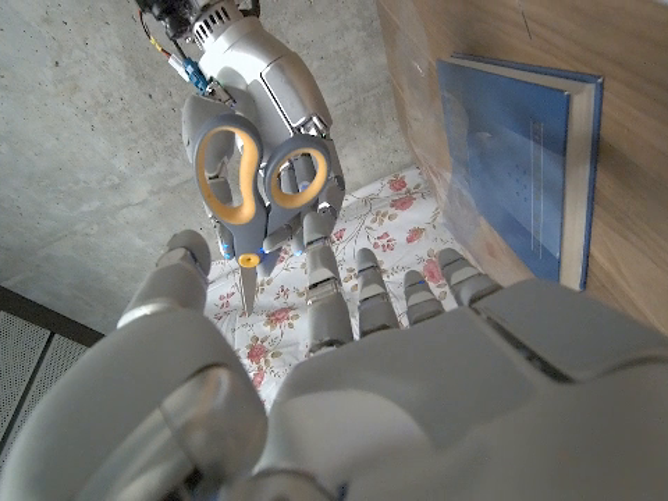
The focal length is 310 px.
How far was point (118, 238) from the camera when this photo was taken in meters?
1.087

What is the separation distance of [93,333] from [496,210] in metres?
1.737

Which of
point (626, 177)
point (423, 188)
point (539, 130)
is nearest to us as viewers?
point (626, 177)

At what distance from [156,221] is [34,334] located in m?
0.730

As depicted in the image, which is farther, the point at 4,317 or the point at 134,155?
the point at 4,317

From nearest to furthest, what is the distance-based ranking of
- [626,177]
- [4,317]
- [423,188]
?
[626,177] < [423,188] < [4,317]

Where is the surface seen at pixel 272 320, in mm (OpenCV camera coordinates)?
(-162, 168, 797)

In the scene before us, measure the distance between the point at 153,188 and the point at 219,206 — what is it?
0.915m

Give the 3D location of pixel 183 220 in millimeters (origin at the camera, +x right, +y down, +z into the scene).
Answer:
(-528, -95, 1072)

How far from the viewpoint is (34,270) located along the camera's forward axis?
1126mm

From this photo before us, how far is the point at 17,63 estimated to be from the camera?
2.296 ft

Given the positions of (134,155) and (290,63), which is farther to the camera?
(134,155)

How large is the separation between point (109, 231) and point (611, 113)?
128.3 centimetres

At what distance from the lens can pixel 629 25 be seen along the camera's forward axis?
0.533ft

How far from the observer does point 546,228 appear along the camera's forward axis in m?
0.257

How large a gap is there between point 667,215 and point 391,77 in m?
0.761

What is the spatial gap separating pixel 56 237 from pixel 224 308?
666 millimetres

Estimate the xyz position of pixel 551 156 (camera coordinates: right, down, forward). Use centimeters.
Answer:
(15.4, -6.1, 22.3)

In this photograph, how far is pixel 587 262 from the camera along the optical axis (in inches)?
9.99

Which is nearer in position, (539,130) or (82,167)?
(539,130)

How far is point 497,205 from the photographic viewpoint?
337 millimetres

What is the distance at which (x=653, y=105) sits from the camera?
163 millimetres

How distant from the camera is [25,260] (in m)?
1.088
